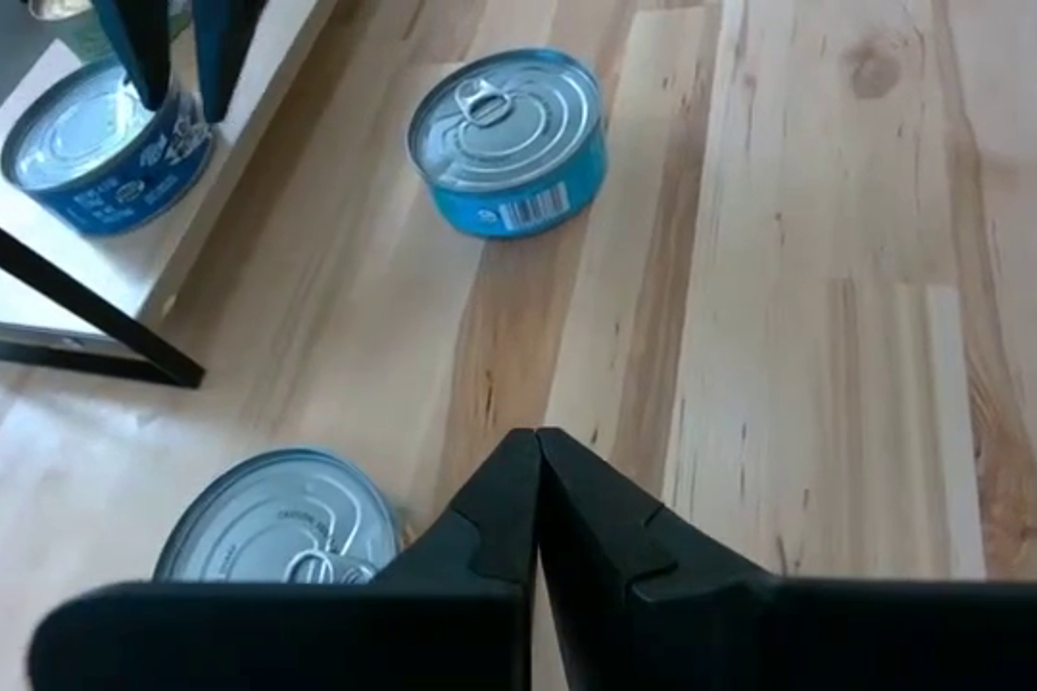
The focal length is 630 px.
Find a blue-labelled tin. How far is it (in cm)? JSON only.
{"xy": [507, 123], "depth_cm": 26.3}
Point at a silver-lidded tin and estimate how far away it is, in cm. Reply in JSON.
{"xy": [290, 521], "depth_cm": 20.1}
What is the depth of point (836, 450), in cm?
19.5
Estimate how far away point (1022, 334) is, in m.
0.196
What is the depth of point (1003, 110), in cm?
23.7
